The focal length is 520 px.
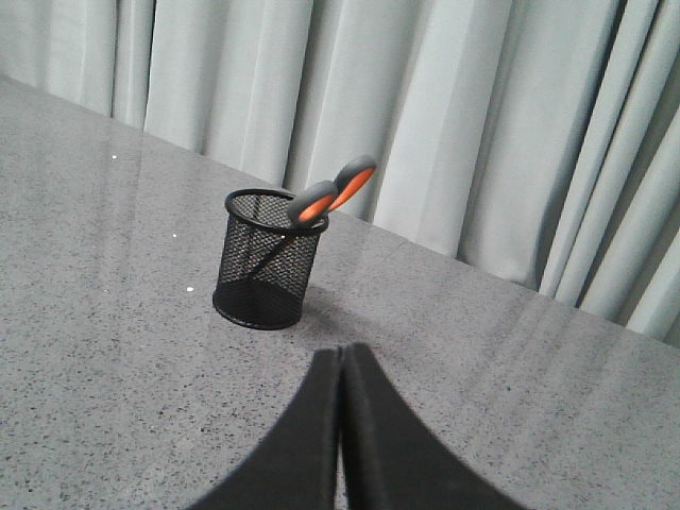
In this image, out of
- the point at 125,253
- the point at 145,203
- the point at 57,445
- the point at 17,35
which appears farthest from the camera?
the point at 17,35

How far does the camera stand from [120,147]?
0.768 metres

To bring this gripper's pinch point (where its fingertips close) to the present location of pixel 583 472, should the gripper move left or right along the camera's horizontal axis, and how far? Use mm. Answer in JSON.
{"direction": "right", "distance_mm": 174}

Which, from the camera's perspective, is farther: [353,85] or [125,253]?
[353,85]

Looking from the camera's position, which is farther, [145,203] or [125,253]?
[145,203]

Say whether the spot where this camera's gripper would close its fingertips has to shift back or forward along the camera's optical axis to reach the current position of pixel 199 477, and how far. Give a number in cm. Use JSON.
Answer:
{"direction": "forward", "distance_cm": 18.1}

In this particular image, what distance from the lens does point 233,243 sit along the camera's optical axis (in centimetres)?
42.0

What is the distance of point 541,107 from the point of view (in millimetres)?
653

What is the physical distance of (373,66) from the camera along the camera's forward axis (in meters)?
0.698

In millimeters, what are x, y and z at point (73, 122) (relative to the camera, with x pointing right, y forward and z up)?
(-420, 816, 188)

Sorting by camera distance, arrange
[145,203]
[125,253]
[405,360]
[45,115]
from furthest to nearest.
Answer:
[45,115], [145,203], [125,253], [405,360]

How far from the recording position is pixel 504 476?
36.0 cm

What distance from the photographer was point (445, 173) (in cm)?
68.0

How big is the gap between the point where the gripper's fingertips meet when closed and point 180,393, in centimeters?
27.0

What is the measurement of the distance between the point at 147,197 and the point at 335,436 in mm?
613

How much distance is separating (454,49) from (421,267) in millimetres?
269

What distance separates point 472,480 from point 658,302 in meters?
0.684

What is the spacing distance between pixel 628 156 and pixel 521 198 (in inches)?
5.17

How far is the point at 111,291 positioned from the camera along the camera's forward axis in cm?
43.8

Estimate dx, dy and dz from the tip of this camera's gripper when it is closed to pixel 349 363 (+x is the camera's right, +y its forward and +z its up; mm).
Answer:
(0, -15, 8)

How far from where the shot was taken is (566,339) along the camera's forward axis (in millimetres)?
573

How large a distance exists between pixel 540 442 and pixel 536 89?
1.428 ft

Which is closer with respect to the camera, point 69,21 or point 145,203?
point 145,203

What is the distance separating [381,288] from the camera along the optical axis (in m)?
0.575

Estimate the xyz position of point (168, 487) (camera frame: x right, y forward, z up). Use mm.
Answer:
(-96, 288, -133)

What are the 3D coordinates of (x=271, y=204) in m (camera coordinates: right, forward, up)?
(-0.066, 0.473, 0.036)

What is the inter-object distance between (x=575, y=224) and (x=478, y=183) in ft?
0.441
